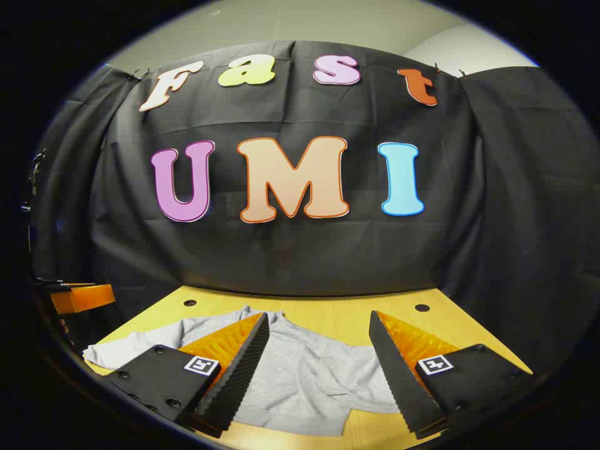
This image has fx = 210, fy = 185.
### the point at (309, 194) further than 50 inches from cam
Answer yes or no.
no

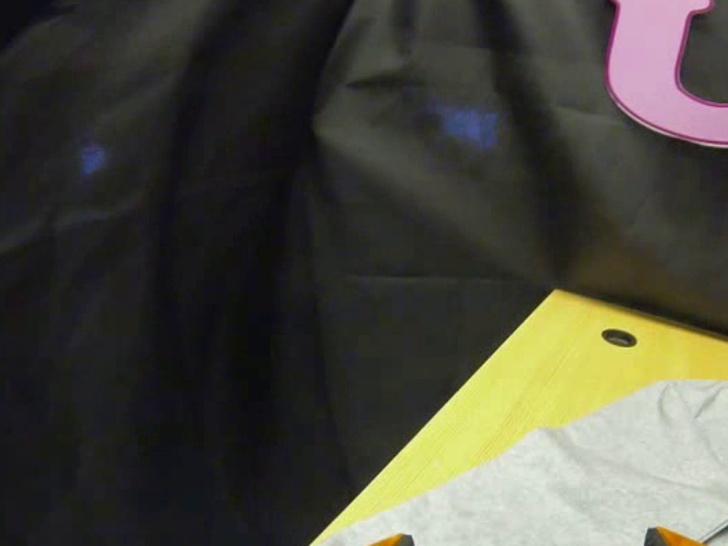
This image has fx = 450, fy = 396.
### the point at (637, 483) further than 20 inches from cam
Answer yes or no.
no

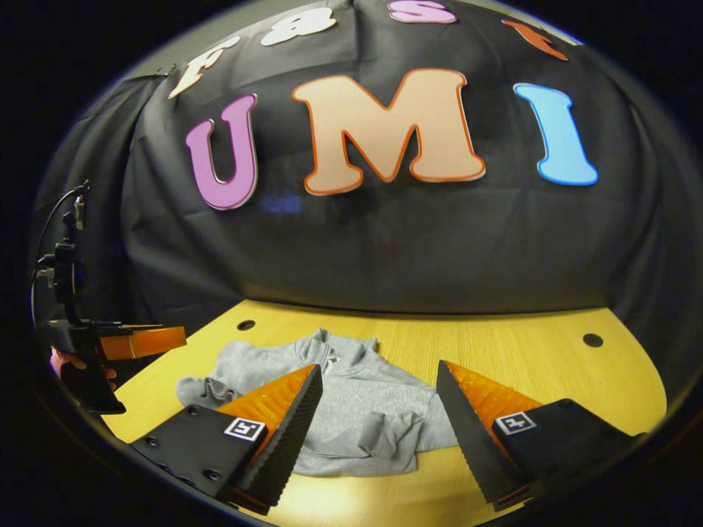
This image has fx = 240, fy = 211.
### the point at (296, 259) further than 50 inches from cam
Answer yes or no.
no

